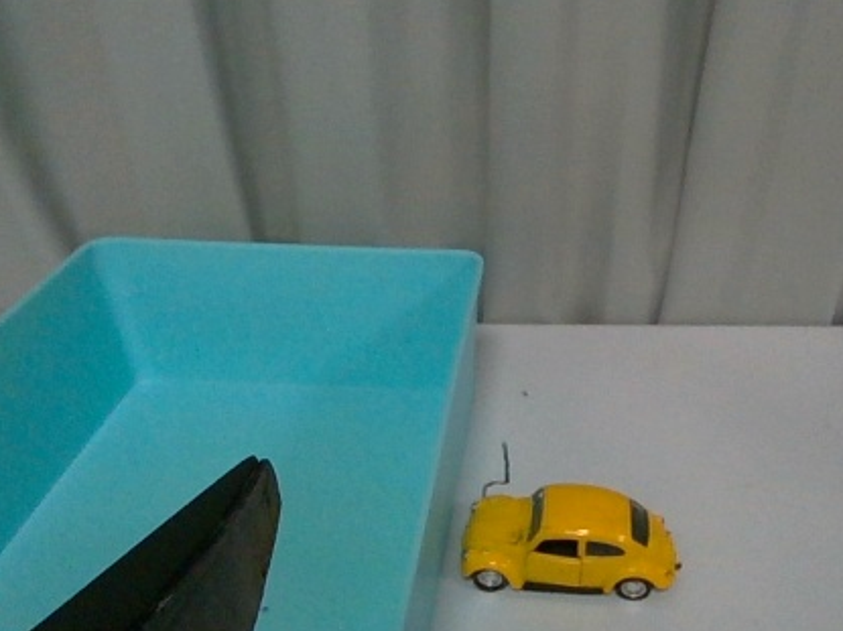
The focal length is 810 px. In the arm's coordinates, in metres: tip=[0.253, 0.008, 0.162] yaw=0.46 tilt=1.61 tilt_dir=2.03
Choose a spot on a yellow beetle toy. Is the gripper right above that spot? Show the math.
Yellow beetle toy: at (573, 540)
Spot straight below the gripper: below the picture
Gap right in the picture ≈ 0.023 m
Gap up in the picture ≈ 0.202 m
Picture right, in the arm's axes = (cos(yaw), sin(yaw)) = (cos(0.46), sin(0.46)) = (0.896, 0.444)
Picture up, in the arm's axes = (-sin(yaw), cos(yaw)) = (-0.444, 0.896)
Move = gap right * picture right + gap up * picture up = 0.023 * (0.896, 0.444) + 0.202 * (-0.444, 0.896) = (-0.069, 0.191) m
Target = tip + move = (0.253, 0.008) + (-0.069, 0.191) = (0.184, 0.199) m
Length of the move = sqrt((-0.069)^2 + 0.191^2) = 0.203 m
Lined up (within 0.02 m)? 0.203 >= 0.02, so no
